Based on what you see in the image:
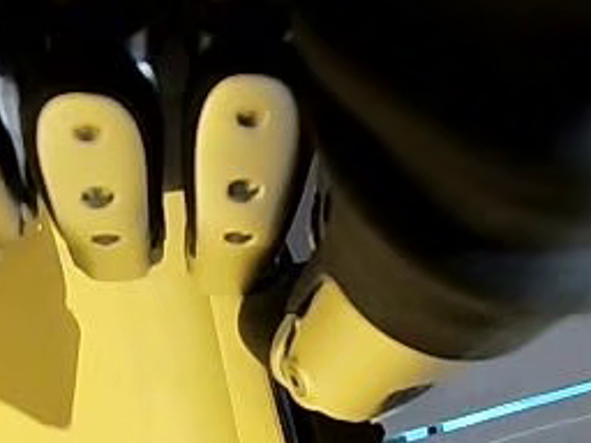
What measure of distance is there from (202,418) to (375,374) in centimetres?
12.9

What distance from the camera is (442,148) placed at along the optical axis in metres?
0.061

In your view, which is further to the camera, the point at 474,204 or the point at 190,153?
the point at 190,153

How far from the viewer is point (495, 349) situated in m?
0.081

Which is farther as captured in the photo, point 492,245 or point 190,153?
point 190,153

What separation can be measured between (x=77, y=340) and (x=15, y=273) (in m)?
0.024

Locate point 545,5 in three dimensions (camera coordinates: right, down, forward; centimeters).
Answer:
(1.6, -1.3, 5.2)

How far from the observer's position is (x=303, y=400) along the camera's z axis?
107mm

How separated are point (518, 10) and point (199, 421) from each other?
177mm

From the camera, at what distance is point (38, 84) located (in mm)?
88

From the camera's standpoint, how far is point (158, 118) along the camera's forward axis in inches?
4.02

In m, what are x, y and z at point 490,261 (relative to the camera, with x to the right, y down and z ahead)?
(0.018, 0.004, 0.068)

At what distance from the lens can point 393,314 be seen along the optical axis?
0.080m

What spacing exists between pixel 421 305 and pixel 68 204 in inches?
2.09

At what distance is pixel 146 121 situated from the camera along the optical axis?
96mm

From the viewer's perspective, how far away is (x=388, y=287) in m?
0.077

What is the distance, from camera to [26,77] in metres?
0.091

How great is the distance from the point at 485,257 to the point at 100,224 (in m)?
0.061

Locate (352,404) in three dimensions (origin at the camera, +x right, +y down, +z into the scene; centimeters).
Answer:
(0.9, 2.7, 10.1)

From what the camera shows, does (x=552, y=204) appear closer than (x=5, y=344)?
Yes
